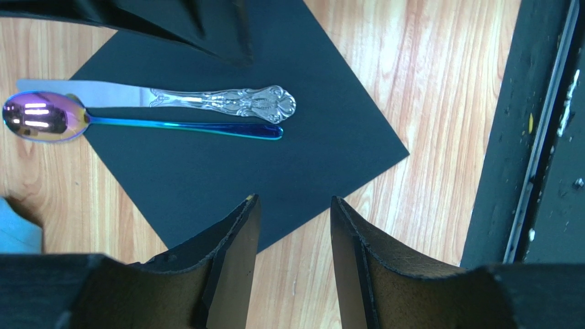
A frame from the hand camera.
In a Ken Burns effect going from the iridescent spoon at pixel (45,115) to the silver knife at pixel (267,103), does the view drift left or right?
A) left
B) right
B

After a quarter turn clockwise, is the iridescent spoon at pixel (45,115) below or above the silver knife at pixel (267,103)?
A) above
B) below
A

